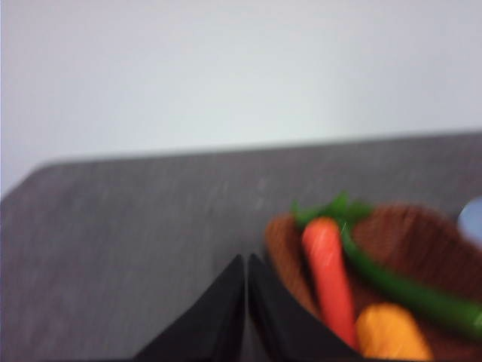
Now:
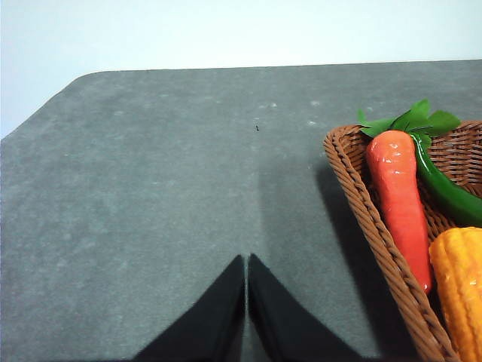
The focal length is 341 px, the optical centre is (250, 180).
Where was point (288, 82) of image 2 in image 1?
[238, 164]
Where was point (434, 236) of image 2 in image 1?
[363, 311]
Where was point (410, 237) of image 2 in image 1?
[338, 317]
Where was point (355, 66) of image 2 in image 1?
[296, 147]
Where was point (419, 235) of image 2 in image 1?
[346, 314]
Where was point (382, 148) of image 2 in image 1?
[312, 236]
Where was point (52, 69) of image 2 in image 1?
[8, 161]
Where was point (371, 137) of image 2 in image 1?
[304, 225]
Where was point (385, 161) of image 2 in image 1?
[315, 247]
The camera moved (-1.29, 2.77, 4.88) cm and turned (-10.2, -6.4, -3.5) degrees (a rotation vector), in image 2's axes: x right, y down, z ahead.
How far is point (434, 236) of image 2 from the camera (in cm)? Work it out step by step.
Same point in image 1: (363, 311)
Lens distortion: small
Without the rotation = (363, 311) rotated by (10.2, 6.4, 3.5) degrees = (393, 257)
Shift in x = 393 - 434 = -41 px
Pixels from centre = 393 - 250 = 143 px
Depth = (focal length * move right - pixels from centre * move ahead) / shift = (341 * (-1.29) - 143 * 4.88) / (-41) = (-439.89 - 697.84) / (-41) = -1137.73 / (-41) = 27.7 cm
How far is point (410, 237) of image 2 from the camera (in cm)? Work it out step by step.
Same point in image 1: (338, 317)
Lens distortion: small
Without the rotation = (338, 317) rotated by (10.2, 6.4, 3.5) degrees = (367, 260)
Shift in x = 367 - 410 = -43 px
Pixels from centre = 367 - 250 = 117 px
Depth = (focal length * move right - pixels from centre * move ahead) / shift = (341 * (-1.29) - 117 * 4.88) / (-43) = (-439.89 - 570.96) / (-43) = -1010.85 / (-43) = 23.5 cm
